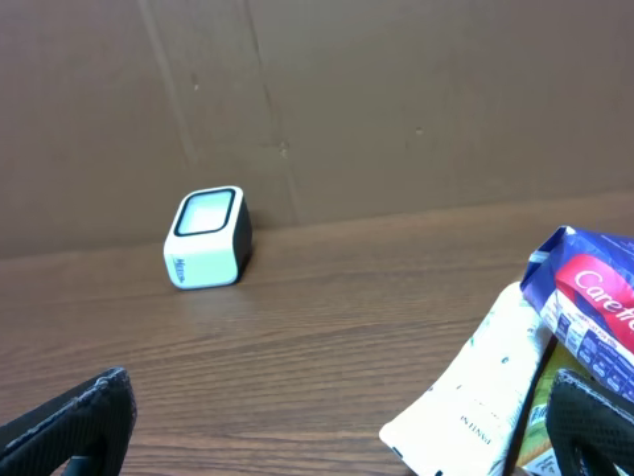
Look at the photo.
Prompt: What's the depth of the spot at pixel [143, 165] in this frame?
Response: 66.9 centimeters

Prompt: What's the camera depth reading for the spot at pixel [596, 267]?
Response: 22.5 centimeters

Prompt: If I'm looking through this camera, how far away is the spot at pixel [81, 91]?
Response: 63.6 centimeters

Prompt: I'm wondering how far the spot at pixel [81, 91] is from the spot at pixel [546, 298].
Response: 66.5 centimeters

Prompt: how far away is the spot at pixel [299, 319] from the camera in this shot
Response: 44.0 centimeters

